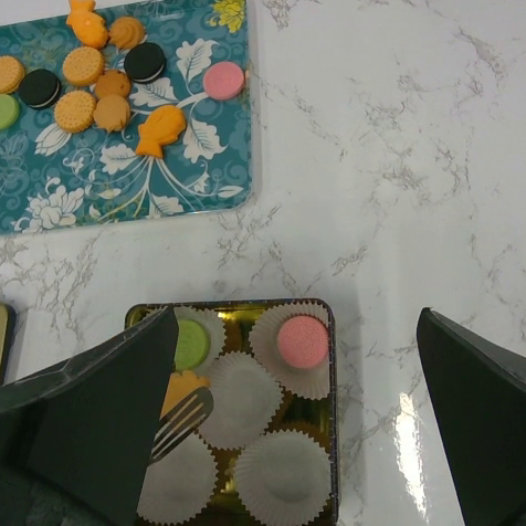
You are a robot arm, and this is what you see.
To crop the green cookie at (x=192, y=344) out of this picture while leaving the pink cookie at (x=303, y=337) in, which edge, left or right, should the crop come from?
left

To guide a person at the camera from the pink cookie at (x=303, y=337) to the green cookie at (x=192, y=344), do I say go right or left?
left

If the tray at (x=28, y=178) were slid straight up to the top edge of the photo, would it still be in the left half?
yes

